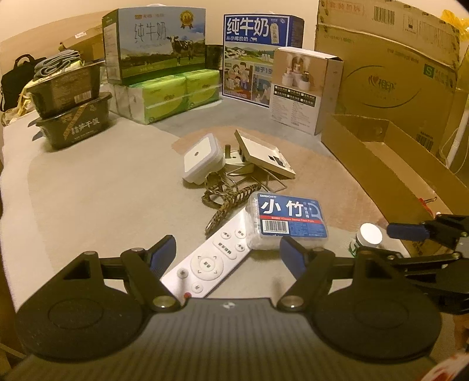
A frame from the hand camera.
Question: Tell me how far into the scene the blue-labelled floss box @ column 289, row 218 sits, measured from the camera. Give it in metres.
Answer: 0.207

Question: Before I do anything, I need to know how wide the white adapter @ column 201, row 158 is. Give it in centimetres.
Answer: 6.8

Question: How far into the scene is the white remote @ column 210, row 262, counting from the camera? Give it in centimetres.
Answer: 19.5

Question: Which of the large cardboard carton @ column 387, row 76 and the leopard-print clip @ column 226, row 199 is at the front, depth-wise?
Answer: leopard-print clip

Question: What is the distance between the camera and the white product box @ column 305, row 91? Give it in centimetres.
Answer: 42.1

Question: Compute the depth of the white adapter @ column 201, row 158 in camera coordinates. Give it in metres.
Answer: 0.287

